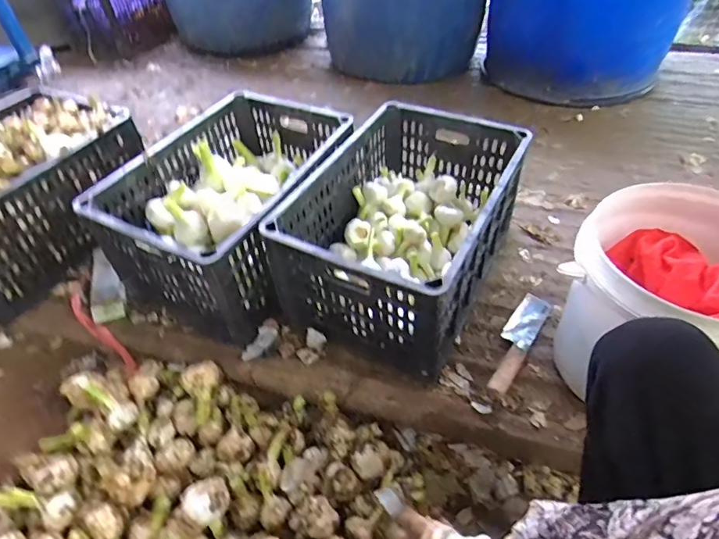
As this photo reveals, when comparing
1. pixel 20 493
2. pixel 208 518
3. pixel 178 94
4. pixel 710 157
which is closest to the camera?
pixel 208 518

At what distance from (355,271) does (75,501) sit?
55.1 cm

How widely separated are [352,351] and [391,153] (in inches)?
19.46

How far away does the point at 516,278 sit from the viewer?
0.97m

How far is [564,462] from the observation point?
27.39 inches

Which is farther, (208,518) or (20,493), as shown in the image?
(20,493)

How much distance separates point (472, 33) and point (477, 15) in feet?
0.26

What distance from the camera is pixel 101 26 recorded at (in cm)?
205.7

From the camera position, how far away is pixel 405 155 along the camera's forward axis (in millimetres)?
1065

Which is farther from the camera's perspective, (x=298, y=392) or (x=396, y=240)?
(x=396, y=240)

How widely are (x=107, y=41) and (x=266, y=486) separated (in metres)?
2.21

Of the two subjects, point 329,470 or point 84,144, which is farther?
point 84,144

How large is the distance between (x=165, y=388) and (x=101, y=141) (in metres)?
0.55

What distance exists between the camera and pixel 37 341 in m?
1.03

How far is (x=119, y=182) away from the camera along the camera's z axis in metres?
0.83

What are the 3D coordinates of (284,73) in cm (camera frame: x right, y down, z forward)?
(-33.3, -86.5, 202.5)

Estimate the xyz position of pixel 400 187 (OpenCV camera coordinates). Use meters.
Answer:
(0.088, -0.176, 0.974)

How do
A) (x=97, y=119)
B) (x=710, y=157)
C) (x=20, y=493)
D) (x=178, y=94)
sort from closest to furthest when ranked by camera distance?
1. (x=20, y=493)
2. (x=97, y=119)
3. (x=710, y=157)
4. (x=178, y=94)

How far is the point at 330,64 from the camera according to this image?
2.00 meters

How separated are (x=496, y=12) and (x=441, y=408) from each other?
5.211ft

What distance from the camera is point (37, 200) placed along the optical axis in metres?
0.90

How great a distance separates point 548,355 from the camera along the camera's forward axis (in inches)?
32.13

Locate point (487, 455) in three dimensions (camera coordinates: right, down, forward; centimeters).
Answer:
(21.6, 31.3, 76.7)
